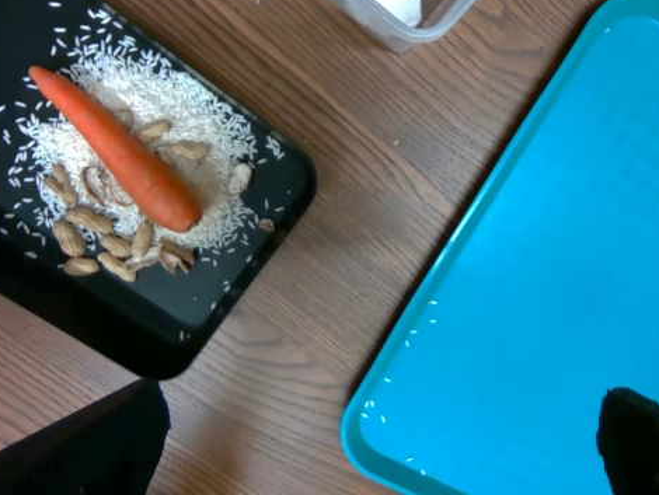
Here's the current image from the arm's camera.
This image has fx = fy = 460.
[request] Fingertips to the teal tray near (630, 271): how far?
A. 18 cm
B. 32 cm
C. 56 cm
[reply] B
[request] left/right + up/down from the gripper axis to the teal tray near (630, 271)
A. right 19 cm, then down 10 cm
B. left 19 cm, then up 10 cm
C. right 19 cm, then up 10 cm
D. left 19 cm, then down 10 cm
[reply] A
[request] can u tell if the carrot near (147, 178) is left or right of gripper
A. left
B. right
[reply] A
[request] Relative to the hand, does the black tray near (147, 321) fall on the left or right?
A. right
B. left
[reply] B
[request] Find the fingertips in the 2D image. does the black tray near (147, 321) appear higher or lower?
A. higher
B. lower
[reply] A
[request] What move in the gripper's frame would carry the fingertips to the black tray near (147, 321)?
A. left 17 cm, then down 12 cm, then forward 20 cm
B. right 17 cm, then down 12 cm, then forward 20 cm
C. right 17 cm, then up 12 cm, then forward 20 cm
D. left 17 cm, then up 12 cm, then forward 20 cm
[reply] A
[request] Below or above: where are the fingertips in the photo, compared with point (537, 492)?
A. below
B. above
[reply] B
